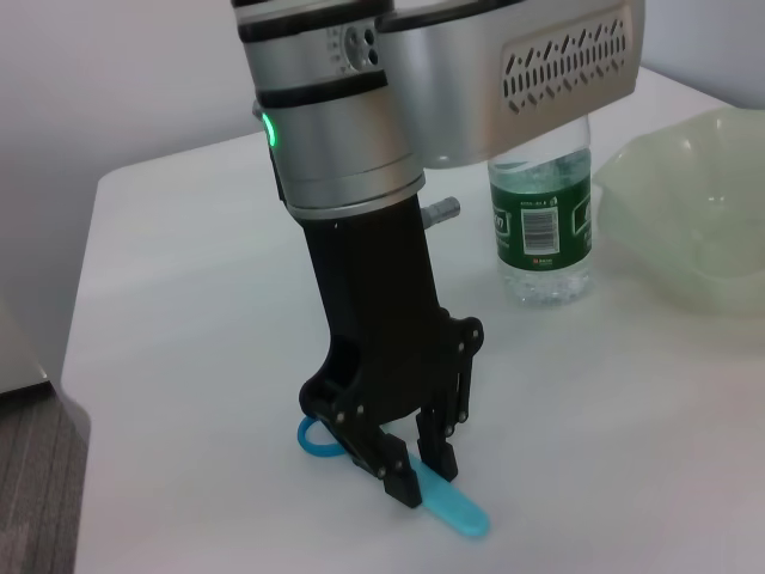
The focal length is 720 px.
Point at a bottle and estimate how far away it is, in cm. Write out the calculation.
Pixel: (540, 179)
Opposite edges: (494, 211), (591, 210)
Size in pixels = sqrt((591 - 494)^2 + (211 - 210)^2) = 97 px
Actual size ≈ 5.7 cm
Depth = focal length * actual size / size in pixels = 720 * 5.7 / 97 = 42.3 cm
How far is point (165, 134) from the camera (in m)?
0.836
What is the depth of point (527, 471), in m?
0.355
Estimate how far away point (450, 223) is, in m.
0.576
